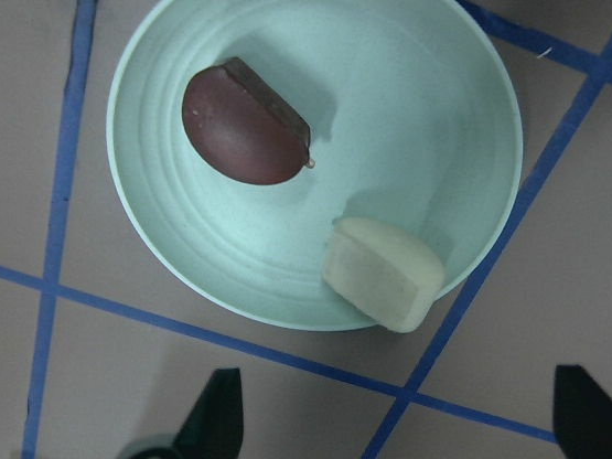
Query: What's the forward offset of the plate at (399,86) from the fingertips along the tool axis?
(A) 7.0 cm
(B) 10.0 cm
(C) 4.9 cm
Result: B
Query: Relative to the gripper, how far over to the left or right is the plate?
Result: Right by 1.0 cm
